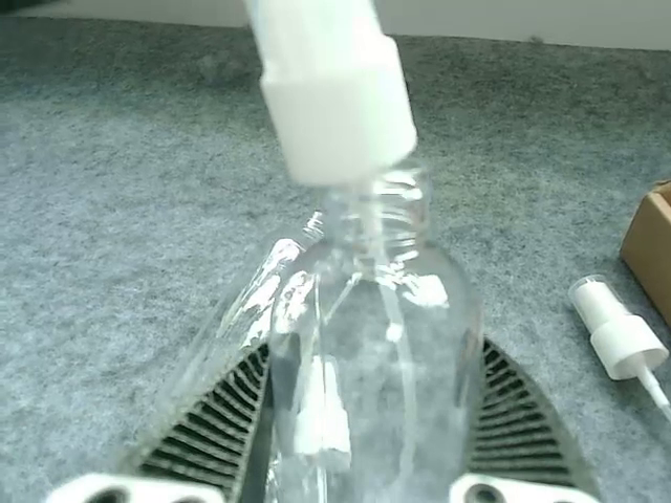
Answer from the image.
the spot at pixel (x=609, y=351) camera distance	19 centimetres
the spot at pixel (x=526, y=197) camera distance	27 centimetres
the spot at pixel (x=236, y=23) camera distance	44 centimetres
the spot at pixel (x=144, y=291) camera distance	25 centimetres
the spot at pixel (x=486, y=173) camera distance	28 centimetres
the spot at pixel (x=383, y=223) camera distance	9 centimetres
